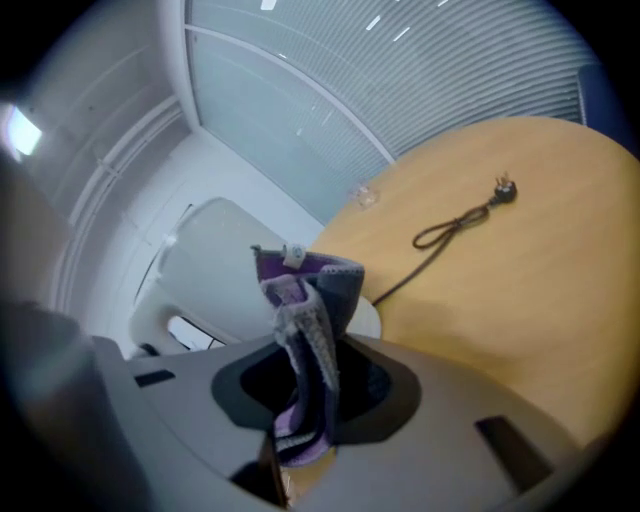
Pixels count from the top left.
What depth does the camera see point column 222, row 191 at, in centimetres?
It's 142.5 cm away.

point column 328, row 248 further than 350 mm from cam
Yep

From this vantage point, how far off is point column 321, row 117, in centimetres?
Roughly 64.0 cm from the viewpoint.

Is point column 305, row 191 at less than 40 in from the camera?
Nope

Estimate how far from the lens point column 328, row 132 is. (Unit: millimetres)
About 705 mm.

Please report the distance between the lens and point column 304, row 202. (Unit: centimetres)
Its depth is about 151.9 cm.

